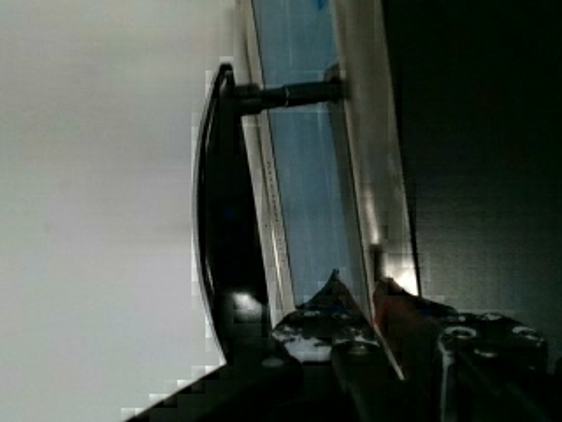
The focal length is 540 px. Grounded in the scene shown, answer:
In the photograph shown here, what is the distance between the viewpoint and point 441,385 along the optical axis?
4.86 inches

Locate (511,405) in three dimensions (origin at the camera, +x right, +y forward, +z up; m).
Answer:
(0.039, 0.094, -0.033)

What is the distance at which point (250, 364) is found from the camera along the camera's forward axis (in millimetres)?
105

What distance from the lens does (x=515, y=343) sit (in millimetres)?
122

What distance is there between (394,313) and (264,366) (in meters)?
0.059

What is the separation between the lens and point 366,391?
0.292ft

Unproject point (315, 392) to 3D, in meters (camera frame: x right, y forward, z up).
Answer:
(0.006, 0.104, -0.035)

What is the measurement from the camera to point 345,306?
0.147 metres

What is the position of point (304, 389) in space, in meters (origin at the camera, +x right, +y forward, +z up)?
(0.005, 0.106, -0.035)

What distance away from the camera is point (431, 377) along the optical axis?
128 millimetres

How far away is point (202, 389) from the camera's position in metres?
0.097

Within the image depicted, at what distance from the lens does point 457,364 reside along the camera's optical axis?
11.8 cm

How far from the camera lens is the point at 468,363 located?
0.114 meters
